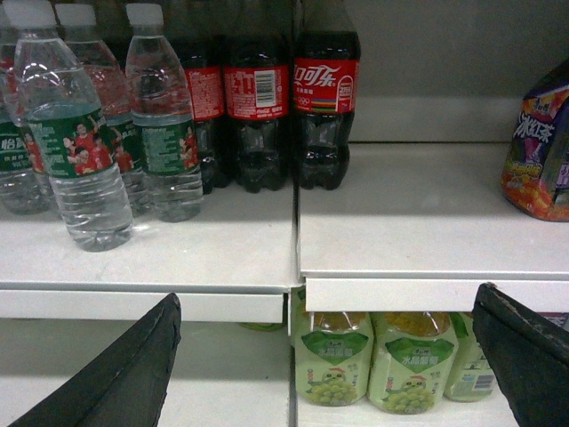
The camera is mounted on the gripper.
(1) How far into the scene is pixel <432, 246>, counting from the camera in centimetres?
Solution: 36 cm.
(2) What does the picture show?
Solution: White store shelves hold clear water bottles, dark cola bottles with red labels, a colorful purple and orange package and some green drinks below, with dark gripper fingers at the bottom edges.
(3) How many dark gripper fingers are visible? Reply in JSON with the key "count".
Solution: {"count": 2}
